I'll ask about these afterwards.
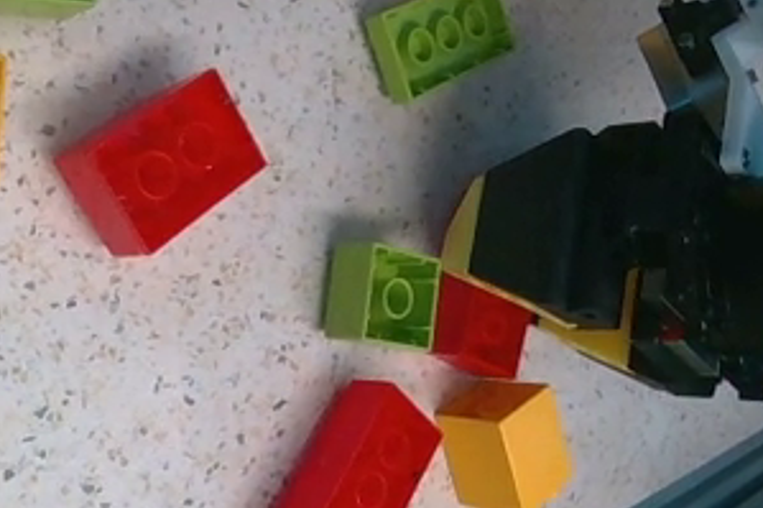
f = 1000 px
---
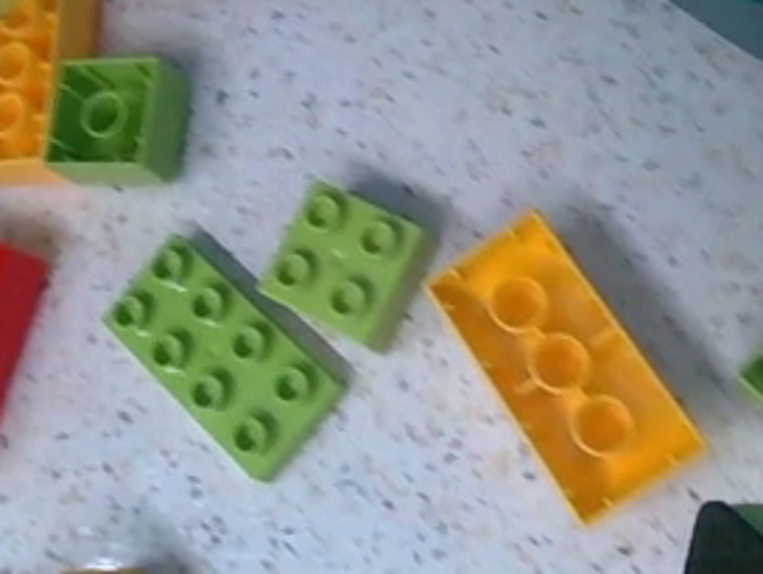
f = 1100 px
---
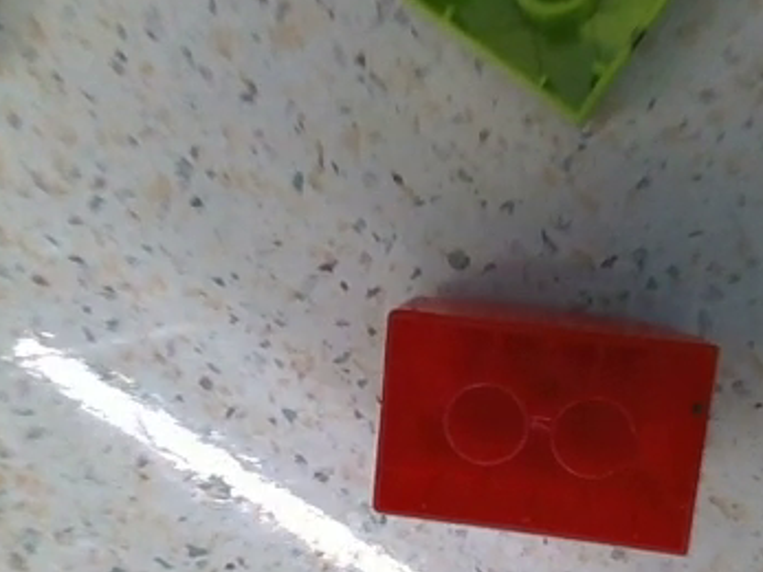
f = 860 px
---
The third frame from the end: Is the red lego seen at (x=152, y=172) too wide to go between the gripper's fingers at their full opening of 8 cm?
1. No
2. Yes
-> 1
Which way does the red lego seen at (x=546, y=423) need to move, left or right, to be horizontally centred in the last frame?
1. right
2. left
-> 2
